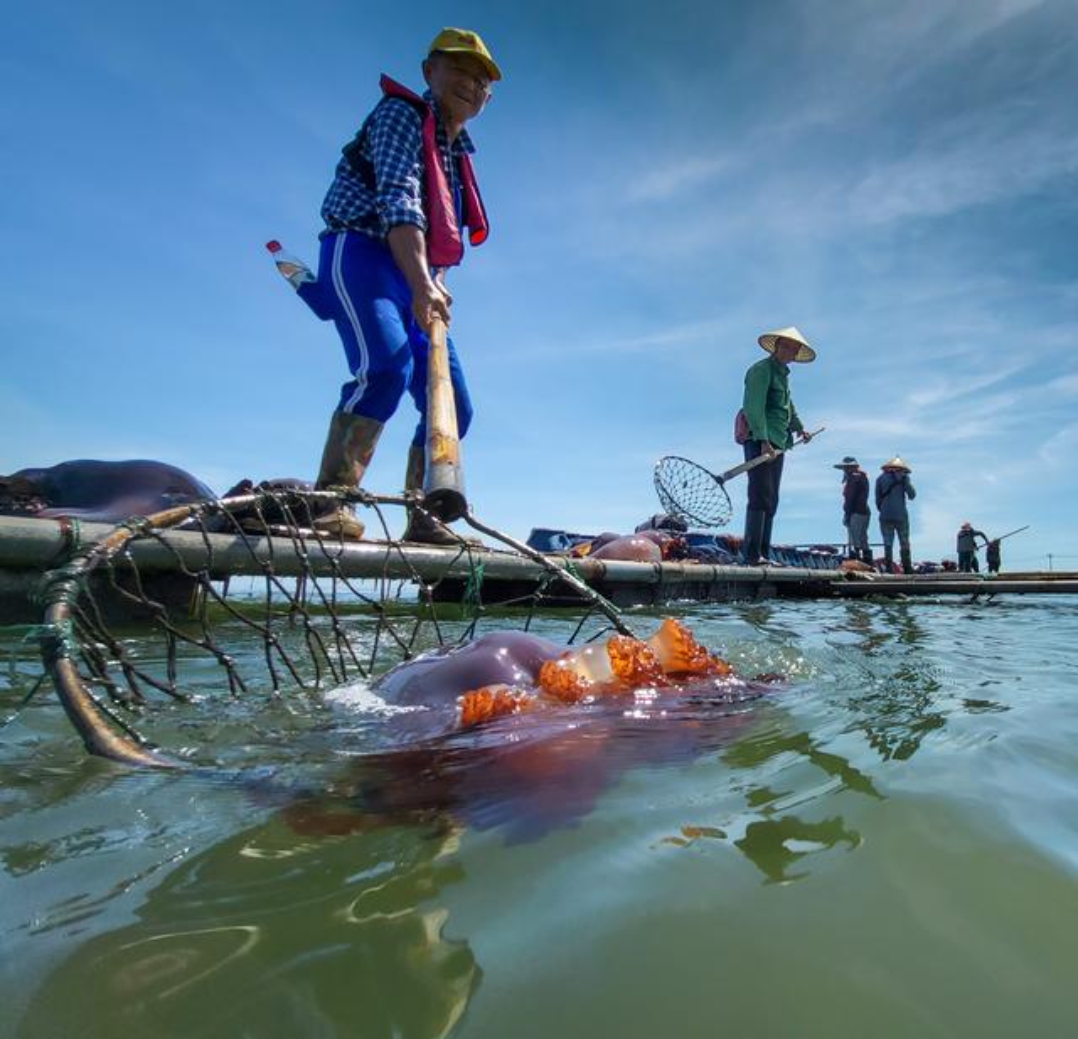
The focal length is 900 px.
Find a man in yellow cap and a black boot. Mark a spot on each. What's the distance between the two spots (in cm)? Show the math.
Man in yellow cap: at (398, 256), depth ≈ 257.7 cm
Black boot: at (346, 467), depth ≈ 278.0 cm
Offset in the image plane ≈ 62.2 cm
Depth offset = 278.0 - 257.7 = 20.3 cm
Straight-line distance = √(offset in the image plane² + depth offset²) = √(62.2² + 20.3²) = 65.4 cm
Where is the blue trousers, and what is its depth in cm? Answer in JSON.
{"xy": [378, 330], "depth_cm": 266.3}
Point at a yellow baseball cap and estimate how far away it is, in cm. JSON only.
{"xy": [465, 47], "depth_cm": 264.8}
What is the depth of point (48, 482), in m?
3.296
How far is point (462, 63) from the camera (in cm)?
271.3
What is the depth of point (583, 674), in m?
1.854
